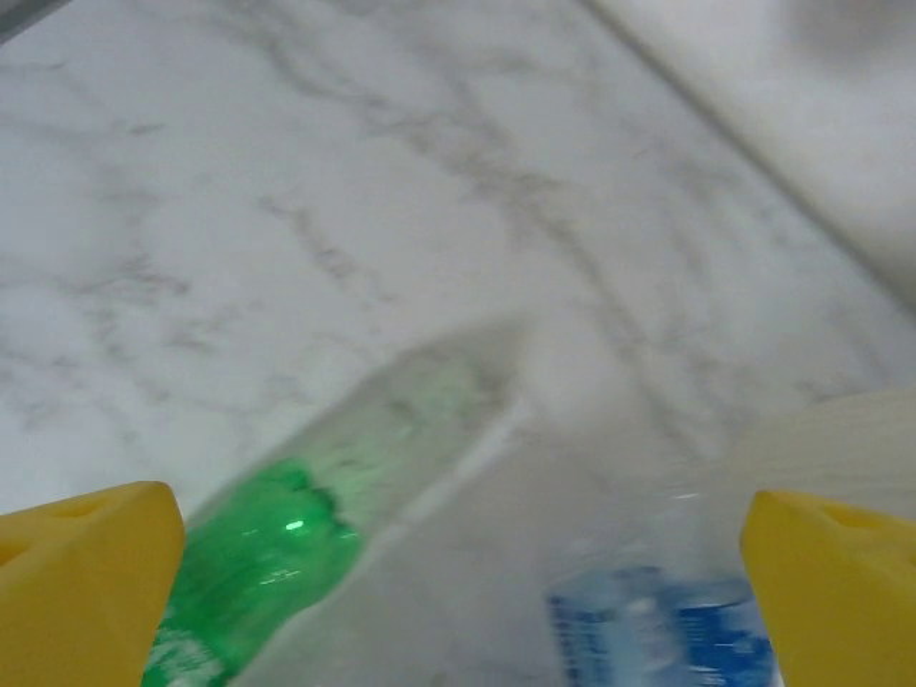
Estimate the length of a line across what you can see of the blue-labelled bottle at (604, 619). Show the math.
Real span ≈ 6.2 cm
Opposite edges: (552, 632), (667, 605)
Apparent span = √((667 − 552)² + (632 − 605)²) = 118 px
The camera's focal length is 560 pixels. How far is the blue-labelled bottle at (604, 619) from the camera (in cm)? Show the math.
Depth = focal length × real span / apparent span = 560 × 6.2 / 118 = 29.4 cm
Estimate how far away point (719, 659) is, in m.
0.29
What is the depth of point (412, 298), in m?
0.34
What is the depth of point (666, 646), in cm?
28.0
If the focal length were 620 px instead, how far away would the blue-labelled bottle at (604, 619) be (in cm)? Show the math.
Depth = focal length × real span / apparent span = 620 × 6.2 / 118 = 32.6 cm
